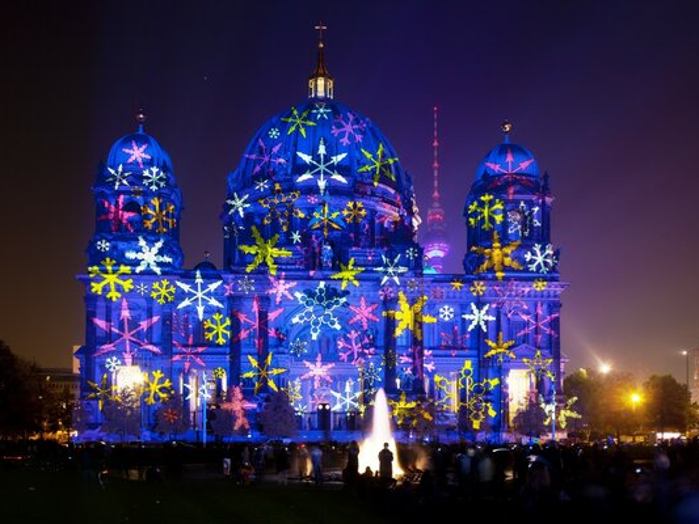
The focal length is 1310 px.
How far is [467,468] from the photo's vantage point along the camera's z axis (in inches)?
1525

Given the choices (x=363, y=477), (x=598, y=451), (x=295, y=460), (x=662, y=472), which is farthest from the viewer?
(x=295, y=460)

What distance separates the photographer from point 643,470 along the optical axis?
36.2m

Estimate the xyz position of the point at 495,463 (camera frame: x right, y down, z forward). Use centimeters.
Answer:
(445, 615, 4002)

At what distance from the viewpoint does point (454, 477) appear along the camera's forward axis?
1770 inches

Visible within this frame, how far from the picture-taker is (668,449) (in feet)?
170

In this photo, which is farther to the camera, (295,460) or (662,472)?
(295,460)

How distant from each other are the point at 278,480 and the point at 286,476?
8.37 ft

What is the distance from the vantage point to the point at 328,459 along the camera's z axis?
229 feet

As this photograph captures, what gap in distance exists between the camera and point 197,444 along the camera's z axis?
7928 cm

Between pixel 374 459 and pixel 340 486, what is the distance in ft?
48.2

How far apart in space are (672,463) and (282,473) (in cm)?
2118

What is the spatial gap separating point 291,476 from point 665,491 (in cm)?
3229

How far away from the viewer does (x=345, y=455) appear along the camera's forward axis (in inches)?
2852

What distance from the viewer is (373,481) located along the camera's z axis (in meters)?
38.3

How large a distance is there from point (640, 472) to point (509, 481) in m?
10.8

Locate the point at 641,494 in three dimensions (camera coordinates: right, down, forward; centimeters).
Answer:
(571, 455, 2557)

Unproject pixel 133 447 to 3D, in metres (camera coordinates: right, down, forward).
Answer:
(-11.52, 9.88, 69.59)

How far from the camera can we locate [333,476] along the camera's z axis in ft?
180

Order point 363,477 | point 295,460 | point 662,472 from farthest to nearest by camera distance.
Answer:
point 295,460 → point 363,477 → point 662,472

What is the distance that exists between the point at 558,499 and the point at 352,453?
18714 millimetres
